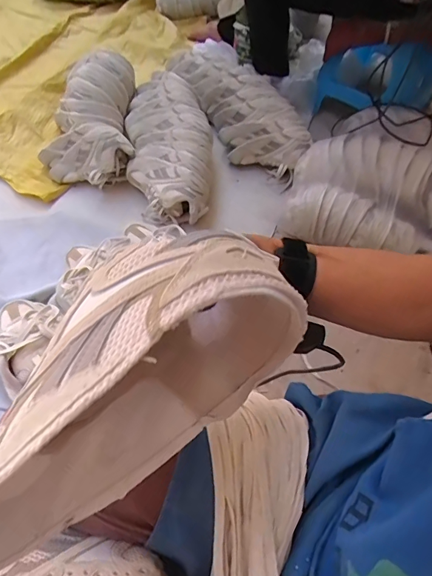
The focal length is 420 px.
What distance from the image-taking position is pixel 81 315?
8.49 inches

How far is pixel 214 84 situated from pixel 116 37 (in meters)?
0.62

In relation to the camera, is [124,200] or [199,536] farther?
[124,200]

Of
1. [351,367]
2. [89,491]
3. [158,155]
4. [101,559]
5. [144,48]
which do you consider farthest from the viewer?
[144,48]

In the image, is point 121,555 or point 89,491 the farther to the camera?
point 121,555

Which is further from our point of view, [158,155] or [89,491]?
[158,155]

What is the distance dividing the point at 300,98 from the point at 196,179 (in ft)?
1.97

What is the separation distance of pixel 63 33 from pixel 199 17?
0.51m

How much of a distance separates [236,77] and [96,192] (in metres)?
0.53

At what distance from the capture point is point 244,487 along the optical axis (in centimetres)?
34.4

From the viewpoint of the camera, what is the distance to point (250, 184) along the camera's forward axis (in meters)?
1.13

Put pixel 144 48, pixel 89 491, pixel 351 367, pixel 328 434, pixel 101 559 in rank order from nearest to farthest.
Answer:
pixel 89 491 → pixel 101 559 → pixel 328 434 → pixel 351 367 → pixel 144 48

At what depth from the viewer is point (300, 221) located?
0.97 m

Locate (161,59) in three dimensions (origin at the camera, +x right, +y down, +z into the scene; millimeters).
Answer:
(-197, -821, 1524)

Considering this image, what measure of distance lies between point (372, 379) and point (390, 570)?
661 mm

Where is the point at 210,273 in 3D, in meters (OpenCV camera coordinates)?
(-0.003, -0.006, 0.192)

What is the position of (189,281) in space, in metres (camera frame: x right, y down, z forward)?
(-0.012, -0.003, 0.190)

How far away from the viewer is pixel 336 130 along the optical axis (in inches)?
49.30

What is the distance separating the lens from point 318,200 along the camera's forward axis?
0.96 m

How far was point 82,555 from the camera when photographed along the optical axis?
0.34m

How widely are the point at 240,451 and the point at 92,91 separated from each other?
1.04 meters

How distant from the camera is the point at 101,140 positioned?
1007 mm

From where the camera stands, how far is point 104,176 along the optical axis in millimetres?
1056
